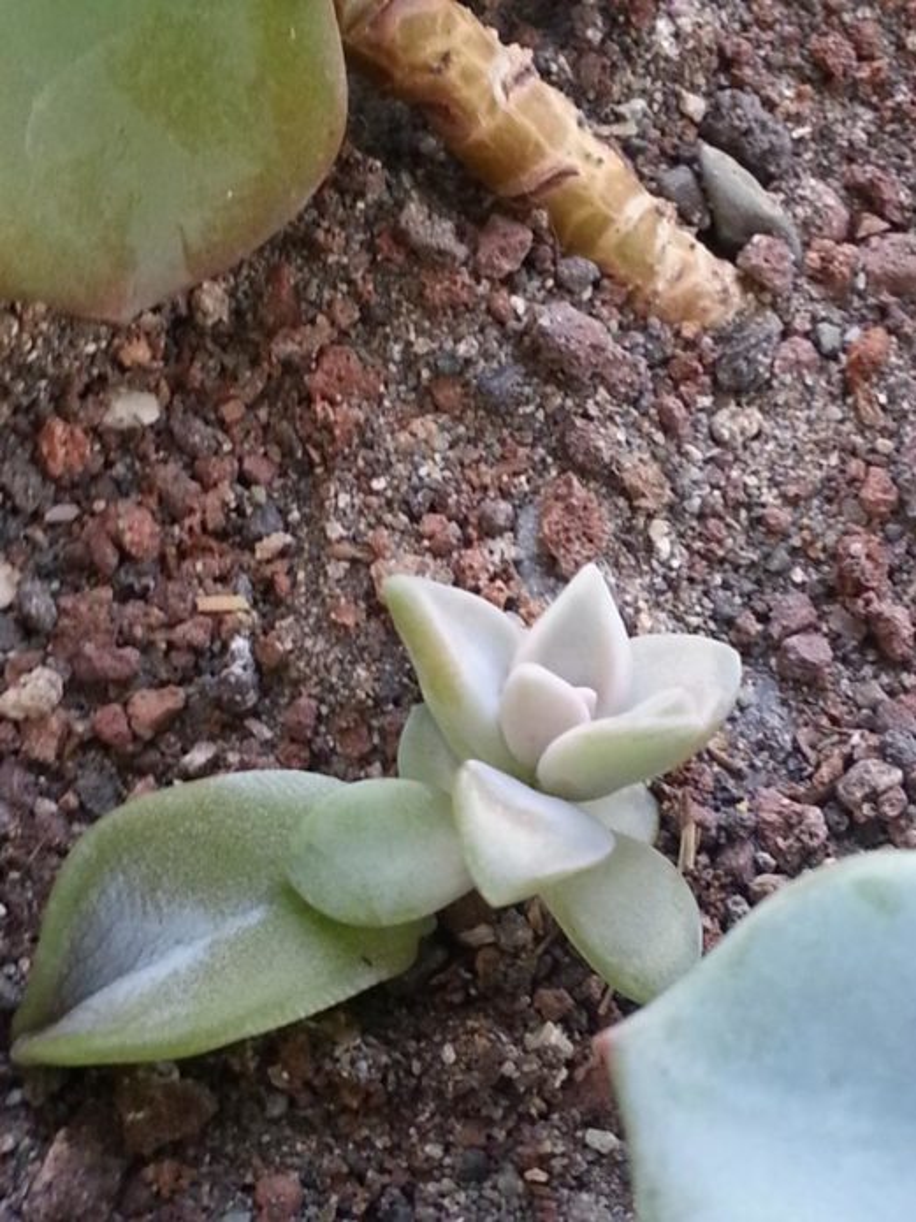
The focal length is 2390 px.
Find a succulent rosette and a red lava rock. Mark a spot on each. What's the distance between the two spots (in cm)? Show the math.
Succulent rosette: at (530, 776), depth ≈ 14.0 cm
Red lava rock: at (586, 350), depth ≈ 16.0 cm
Offset in the image plane ≈ 2.7 cm
Depth offset = 16.0 - 14.0 = 2.0 cm
Distance = √(offset in the image plane² + depth offset²) = √(2.7² + 2.0²) = 3.4 cm
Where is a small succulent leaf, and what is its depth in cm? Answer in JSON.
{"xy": [190, 931], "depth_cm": 13.9}
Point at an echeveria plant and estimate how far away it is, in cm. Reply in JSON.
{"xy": [394, 846], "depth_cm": 13.5}
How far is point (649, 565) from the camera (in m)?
0.16
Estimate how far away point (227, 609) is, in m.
0.15
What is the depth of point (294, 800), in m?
0.14
